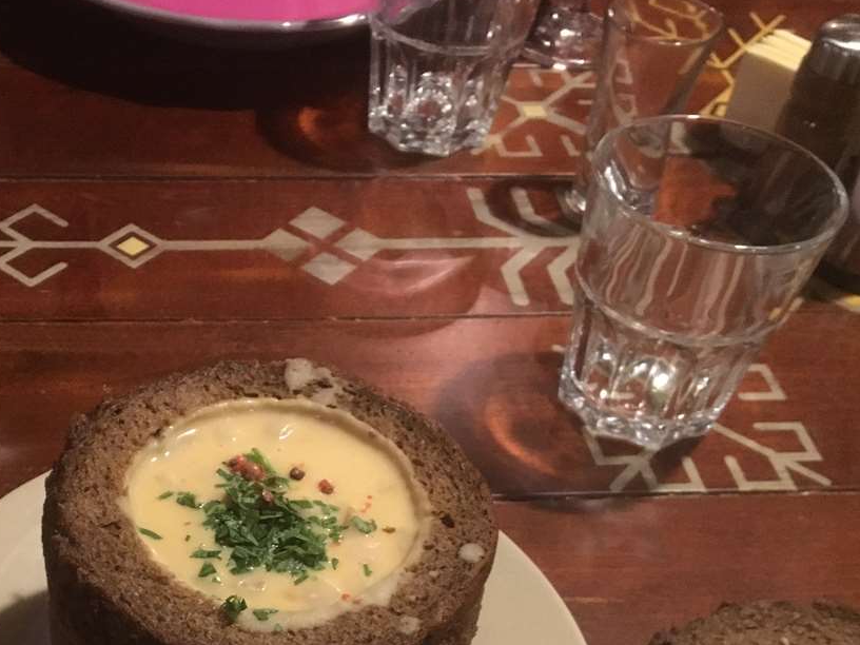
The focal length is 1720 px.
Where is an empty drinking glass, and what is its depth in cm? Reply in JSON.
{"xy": [686, 270], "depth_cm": 57.5}
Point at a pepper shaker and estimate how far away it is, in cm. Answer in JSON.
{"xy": [837, 89], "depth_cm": 63.0}
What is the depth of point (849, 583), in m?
0.534
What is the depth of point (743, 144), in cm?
59.8
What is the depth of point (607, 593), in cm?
52.7
